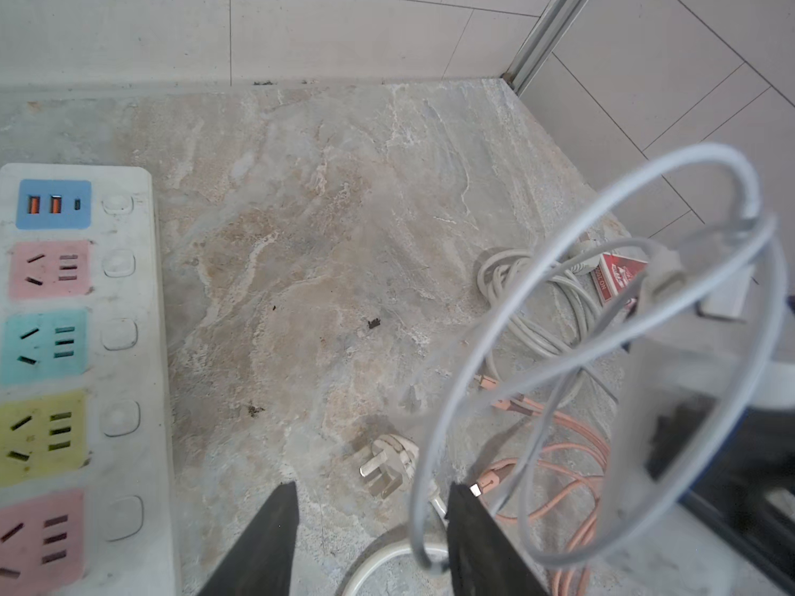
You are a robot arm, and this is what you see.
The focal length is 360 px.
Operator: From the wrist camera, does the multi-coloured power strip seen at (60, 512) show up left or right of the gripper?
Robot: Left.
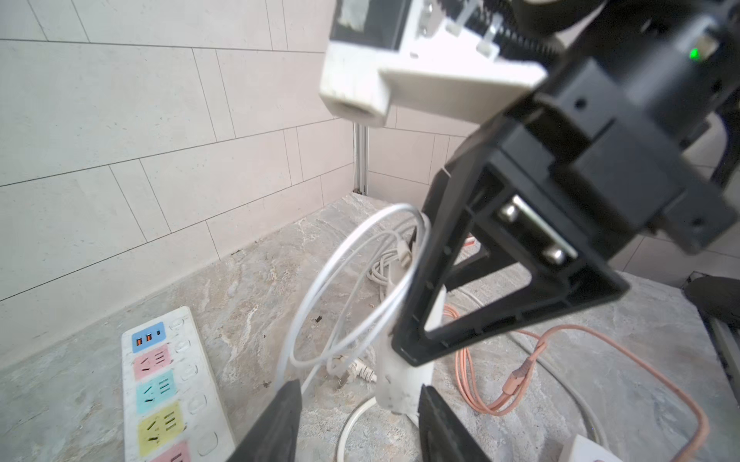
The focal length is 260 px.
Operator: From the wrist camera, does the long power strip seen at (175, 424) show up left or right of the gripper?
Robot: Left.
